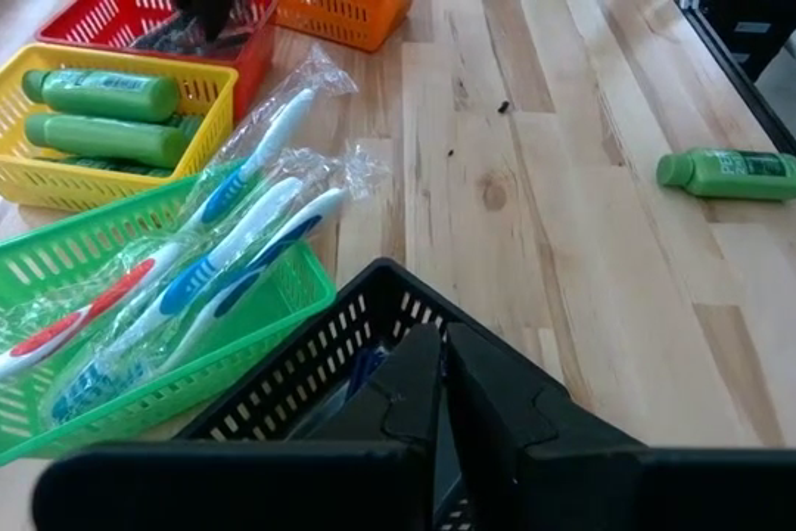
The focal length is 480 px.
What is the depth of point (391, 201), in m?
0.348
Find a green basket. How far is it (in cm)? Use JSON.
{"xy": [62, 251], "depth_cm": 26.9}
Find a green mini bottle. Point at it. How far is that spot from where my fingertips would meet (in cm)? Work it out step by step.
Where the fingertips would meet: at (441, 353), depth ~ 11.0 cm
Green mini bottle: at (714, 171), depth ~ 34.9 cm
Forward = object depth - fingertip depth = 34.9 - 11.0 = 23.9 cm
Right of the fingertips ~ 22.3 cm
Down from the fingertips ~ -9.1 cm
Straight-line distance = sqrt(forward**2 + right**2 + down**2) = sqrt(23.9**2 + 22.3**2 + (-9.1)**2) = 33.9 cm
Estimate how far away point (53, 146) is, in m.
0.326
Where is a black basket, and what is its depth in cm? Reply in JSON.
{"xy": [386, 301], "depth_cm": 26.1}
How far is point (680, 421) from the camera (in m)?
0.263
